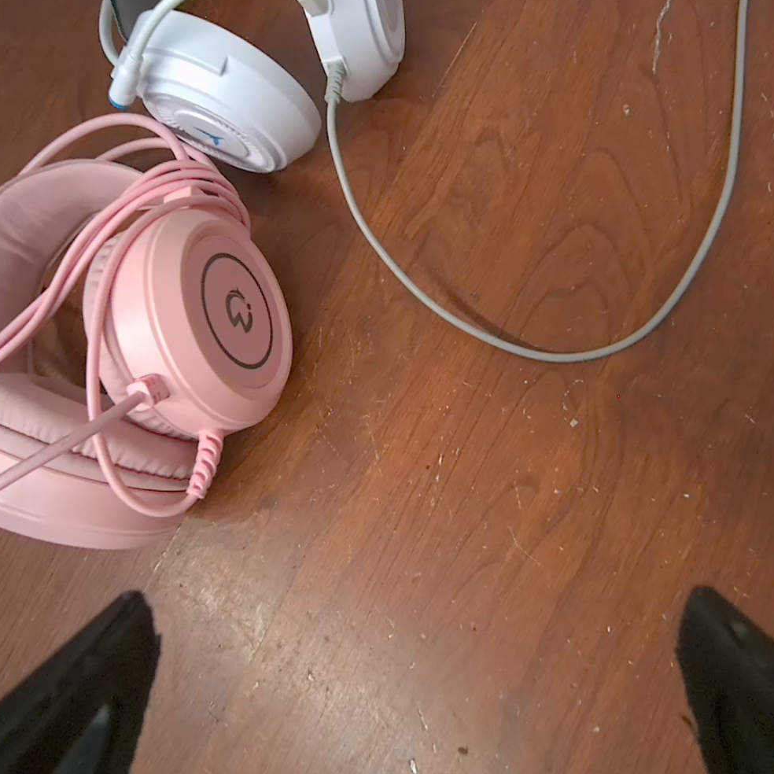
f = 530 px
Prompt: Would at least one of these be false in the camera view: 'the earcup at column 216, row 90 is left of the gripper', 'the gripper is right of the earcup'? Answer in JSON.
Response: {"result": "no"}

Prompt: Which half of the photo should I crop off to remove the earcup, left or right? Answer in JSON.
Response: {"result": "left"}

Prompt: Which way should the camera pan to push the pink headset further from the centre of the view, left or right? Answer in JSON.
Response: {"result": "right"}

